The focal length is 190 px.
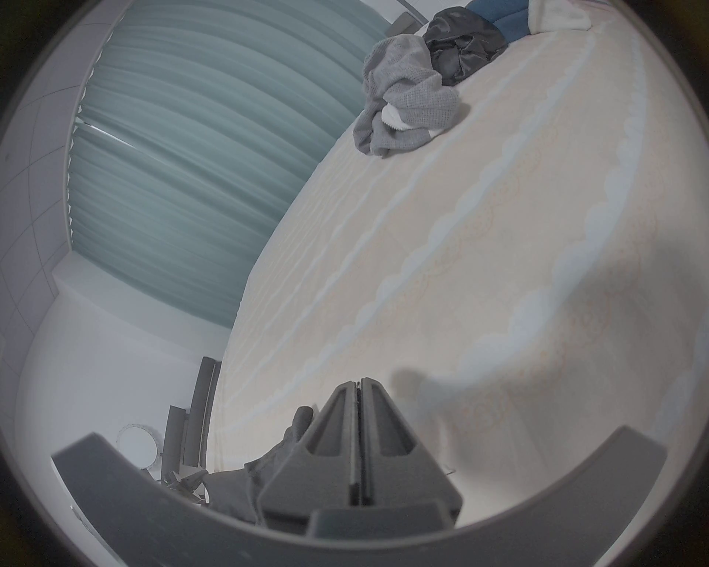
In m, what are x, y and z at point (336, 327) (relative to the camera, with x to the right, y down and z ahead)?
(-0.016, 0.041, 0.176)

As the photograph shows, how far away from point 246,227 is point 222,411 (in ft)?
4.624

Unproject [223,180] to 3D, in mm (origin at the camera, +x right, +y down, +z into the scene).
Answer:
(-1000, -791, 1175)

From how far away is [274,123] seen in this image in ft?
3.303

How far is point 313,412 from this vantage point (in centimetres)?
14.8

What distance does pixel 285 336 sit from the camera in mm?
270

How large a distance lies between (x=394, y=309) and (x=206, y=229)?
190.0cm

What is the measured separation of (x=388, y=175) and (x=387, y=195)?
0.042 m

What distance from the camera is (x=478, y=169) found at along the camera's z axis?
11.3 centimetres

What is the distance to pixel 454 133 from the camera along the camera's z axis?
0.151 meters

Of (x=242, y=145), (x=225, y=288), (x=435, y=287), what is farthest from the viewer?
(x=225, y=288)

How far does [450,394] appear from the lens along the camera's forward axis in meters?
0.078

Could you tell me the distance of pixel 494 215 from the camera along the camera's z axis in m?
0.094

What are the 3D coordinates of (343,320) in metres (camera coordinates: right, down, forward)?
(-0.009, 0.034, 0.171)

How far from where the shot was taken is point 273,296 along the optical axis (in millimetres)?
423

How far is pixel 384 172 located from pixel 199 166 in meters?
1.647

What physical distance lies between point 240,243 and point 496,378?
1.872 meters

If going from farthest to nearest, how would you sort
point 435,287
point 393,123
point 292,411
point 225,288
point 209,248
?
point 225,288
point 209,248
point 393,123
point 292,411
point 435,287

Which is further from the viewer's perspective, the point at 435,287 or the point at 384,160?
the point at 384,160

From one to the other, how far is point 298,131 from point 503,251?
1.497m

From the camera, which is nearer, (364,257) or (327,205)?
(364,257)

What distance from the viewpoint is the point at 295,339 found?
23.6 cm
